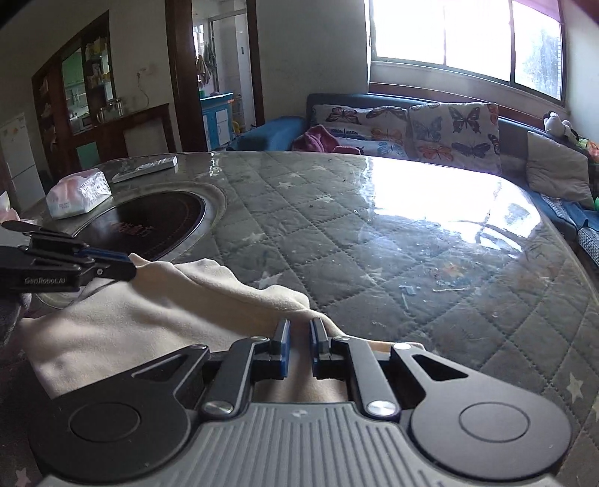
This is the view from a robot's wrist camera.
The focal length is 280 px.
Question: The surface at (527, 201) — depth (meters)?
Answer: 0.352

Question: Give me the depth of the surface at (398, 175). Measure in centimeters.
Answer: 42.2

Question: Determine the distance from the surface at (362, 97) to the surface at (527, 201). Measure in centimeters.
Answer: 152.5

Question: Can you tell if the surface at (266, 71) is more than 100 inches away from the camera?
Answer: No

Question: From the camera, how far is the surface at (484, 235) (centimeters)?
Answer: 27.4

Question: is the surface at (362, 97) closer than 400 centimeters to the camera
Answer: Yes

